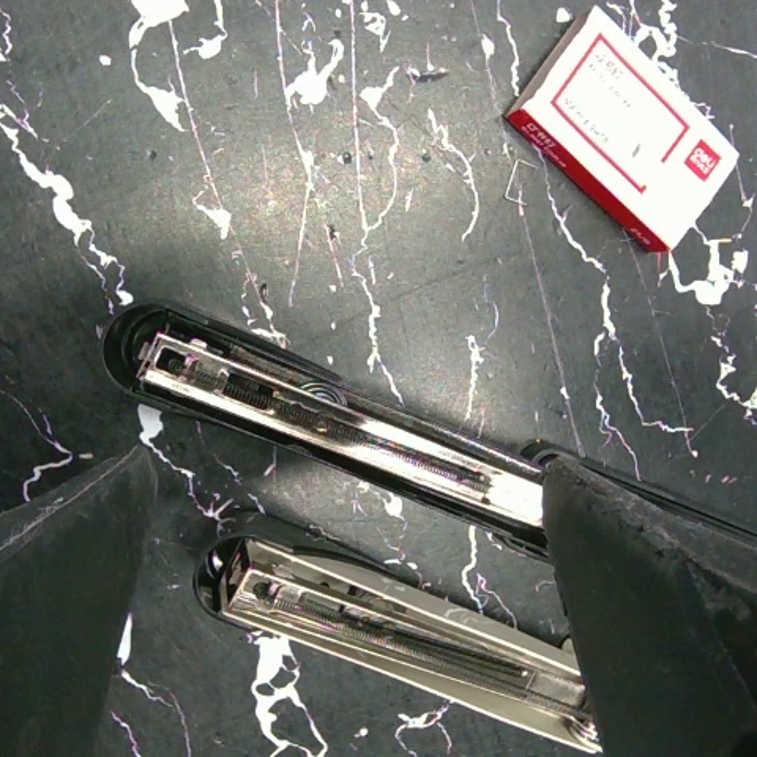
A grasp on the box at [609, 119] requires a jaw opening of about 41mm.
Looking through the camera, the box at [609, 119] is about 206mm away.
